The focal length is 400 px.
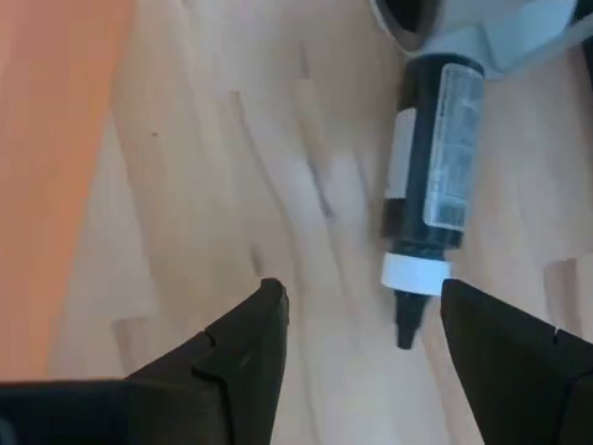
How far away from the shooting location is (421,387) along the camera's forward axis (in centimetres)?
18.4

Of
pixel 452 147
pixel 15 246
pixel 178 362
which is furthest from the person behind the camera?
pixel 15 246

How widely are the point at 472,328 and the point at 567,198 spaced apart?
150 millimetres

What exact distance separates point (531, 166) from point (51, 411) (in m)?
0.21

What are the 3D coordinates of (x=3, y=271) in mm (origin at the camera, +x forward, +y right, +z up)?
(176, -122, -20)

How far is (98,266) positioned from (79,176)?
1.56 inches

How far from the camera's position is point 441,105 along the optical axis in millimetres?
155

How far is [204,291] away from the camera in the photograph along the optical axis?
0.18 meters

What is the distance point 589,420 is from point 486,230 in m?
0.15

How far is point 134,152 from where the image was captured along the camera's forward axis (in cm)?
18.1

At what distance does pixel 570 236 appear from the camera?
0.624 feet

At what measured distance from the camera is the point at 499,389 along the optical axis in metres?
0.07

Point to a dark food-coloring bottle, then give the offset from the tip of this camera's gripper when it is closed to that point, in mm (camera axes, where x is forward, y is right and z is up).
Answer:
(428, 186), offset (45, 32, 34)

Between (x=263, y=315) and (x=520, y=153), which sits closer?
(x=263, y=315)

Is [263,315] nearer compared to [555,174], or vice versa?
[263,315]

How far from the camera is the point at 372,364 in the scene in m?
0.18

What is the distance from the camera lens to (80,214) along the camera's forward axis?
0.18 meters

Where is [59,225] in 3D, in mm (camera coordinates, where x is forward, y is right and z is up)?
(178, -100, -1)
